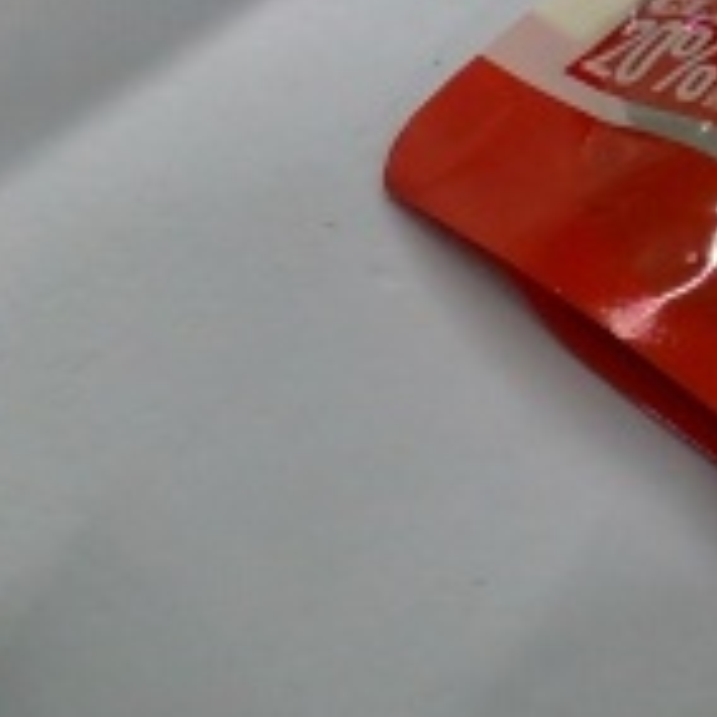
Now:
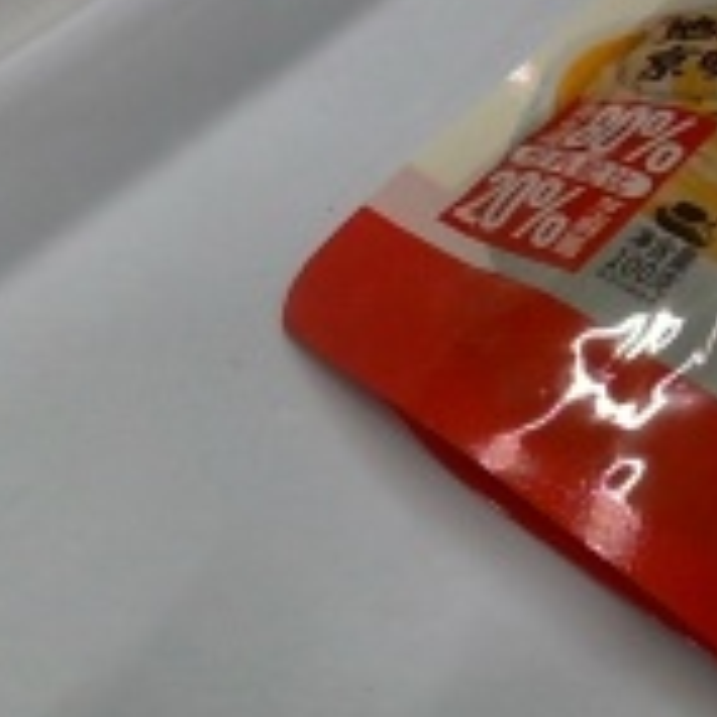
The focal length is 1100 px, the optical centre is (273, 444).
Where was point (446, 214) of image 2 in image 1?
[574, 67]
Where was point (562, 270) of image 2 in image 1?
[713, 124]
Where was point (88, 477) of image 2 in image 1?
[166, 340]
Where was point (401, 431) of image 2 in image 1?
[515, 303]
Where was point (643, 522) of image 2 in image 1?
out of view
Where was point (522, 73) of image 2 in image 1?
out of view
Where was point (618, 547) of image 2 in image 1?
out of view
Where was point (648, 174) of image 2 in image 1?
out of view
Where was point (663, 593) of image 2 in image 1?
out of view
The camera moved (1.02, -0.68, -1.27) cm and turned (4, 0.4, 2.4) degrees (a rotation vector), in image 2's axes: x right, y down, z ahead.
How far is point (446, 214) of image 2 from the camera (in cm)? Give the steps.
Match in image 1: (574, 67)
Lens distortion: small
Without the rotation = (574, 67) rotated by (-4, -0.4, -2.4) degrees = (545, 140)
Disparity in x = 545 - 446 = 99 px
Pixels from centre = 545 - 273 = 272 px
Depth = (focal length * move right - pixels from centre * move ahead) / disparity = (1100 * 1.02 - 272 * (-1.27)) / 99 = (1122 - (-345.44)) / 99 = 1467.44 / 99 = 14.8 cm
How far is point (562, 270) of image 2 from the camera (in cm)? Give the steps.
Match in image 1: (713, 124)
Lens distortion: small
Without the rotation = (713, 124) rotated by (-4, -0.4, -2.4) degrees = (684, 189)
Disparity in x = 684 - 562 = 122 px
Pixels from centre = 684 - 273 = 411 px
Depth = (focal length * move right - pixels from centre * move ahead) / disparity = (1100 * 1.02 - 411 * (-1.27)) / 122 = (1122 - (-521.97)) / 122 = 1643.97 / 122 = 13.5 cm
